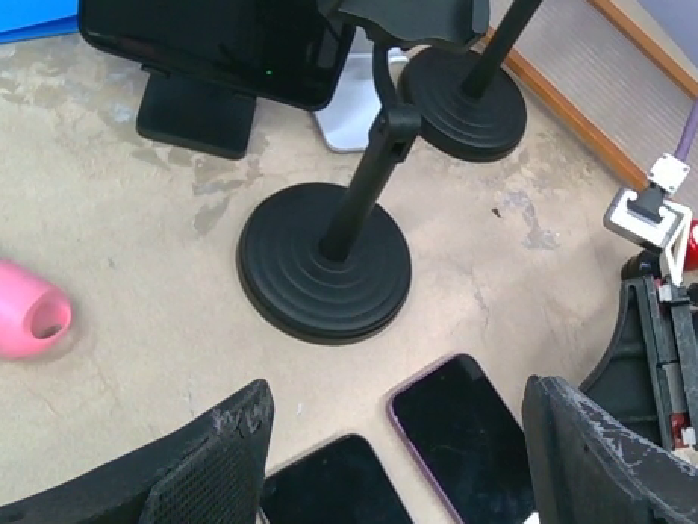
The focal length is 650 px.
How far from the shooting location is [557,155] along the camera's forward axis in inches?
21.39

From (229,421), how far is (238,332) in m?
0.279

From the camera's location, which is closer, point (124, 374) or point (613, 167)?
point (124, 374)

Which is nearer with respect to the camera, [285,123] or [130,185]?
[130,185]

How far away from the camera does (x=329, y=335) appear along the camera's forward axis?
39.9 centimetres

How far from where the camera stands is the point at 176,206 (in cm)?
42.3

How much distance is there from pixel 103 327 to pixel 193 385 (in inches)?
2.26

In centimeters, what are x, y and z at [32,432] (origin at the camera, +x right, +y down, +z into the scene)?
(-15.4, 8.4, 34.3)

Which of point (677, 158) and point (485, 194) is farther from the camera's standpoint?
point (485, 194)

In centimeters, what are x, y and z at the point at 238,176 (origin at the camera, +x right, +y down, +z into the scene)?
(-7.1, -5.6, 44.6)

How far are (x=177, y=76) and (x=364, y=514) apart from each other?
1.002 feet

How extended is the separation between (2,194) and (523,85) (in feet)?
1.330

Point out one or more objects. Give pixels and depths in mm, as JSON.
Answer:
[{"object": "black phone", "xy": [200, 12], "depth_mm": 390}]

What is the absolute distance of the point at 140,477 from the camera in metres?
0.094

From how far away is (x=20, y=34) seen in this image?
1.473 feet

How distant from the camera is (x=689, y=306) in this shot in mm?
350

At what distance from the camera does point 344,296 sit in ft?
1.338

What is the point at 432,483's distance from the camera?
377 millimetres
